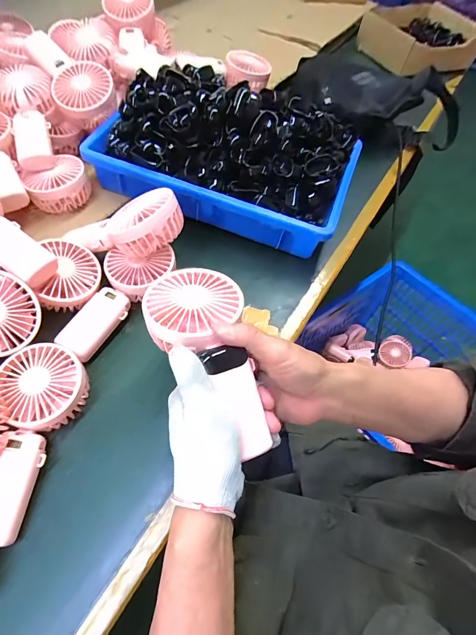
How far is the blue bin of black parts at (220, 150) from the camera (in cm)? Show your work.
Edges: (85, 139), (336, 228)
Physical size: about 39.1 cm
Size in pixels = sqrt((336 - 85)^2 + (228 - 139)^2) = 266 px
Focal length: about 320 px
Depth = focal length * physical size / size in pixels = 320 * 39.1 / 266 = 47.0 cm
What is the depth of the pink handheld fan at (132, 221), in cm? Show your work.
Edges: (69, 242), (171, 189)
Physical size: about 14.0 cm
Size in pixels = sqrt((171 - 69)^2 + (242 - 189)^2) = 115 px
Depth = focal length * physical size / size in pixels = 320 * 14.0 / 115 = 39.0 cm
